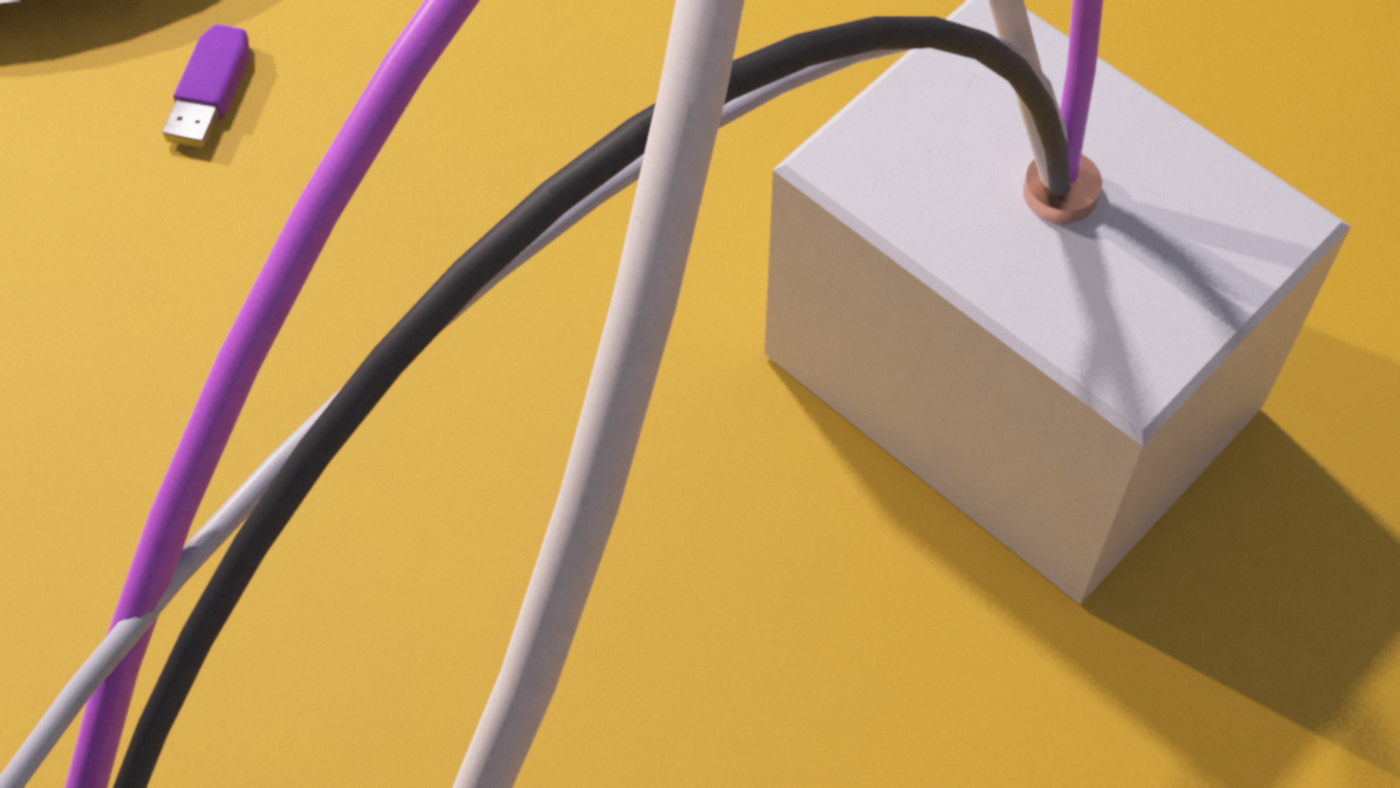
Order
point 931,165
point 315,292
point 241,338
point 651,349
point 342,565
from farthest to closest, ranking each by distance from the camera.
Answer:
point 315,292 → point 342,565 → point 931,165 → point 241,338 → point 651,349

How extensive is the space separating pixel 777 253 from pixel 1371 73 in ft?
0.684

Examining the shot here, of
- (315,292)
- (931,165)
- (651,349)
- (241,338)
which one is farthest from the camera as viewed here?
(315,292)

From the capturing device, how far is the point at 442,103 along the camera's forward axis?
1.866ft

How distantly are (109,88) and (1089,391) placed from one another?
30.9cm

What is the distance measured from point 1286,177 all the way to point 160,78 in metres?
0.324

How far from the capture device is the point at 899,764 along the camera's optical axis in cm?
46.8

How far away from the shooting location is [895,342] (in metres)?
0.465

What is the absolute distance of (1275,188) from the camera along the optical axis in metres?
0.447

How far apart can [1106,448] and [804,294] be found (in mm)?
91

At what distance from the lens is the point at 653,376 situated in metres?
0.209

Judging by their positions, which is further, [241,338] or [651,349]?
[241,338]

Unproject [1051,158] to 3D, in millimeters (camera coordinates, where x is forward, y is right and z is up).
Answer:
(409, 73, 49)

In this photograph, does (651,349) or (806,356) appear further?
(806,356)

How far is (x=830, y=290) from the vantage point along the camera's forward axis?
472mm

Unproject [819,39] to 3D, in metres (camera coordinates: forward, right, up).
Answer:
(0.269, 0.016, 0.048)

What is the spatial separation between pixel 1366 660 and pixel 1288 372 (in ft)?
0.270

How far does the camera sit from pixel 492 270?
250 mm

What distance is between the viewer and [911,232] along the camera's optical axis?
0.442 meters

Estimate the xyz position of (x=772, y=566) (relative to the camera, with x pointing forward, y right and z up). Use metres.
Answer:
(0.494, 0.018, -0.043)

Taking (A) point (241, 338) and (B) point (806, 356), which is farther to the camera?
(B) point (806, 356)

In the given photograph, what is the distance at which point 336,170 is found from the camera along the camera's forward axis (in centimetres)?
27.5

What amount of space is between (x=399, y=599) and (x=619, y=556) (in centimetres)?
5.6
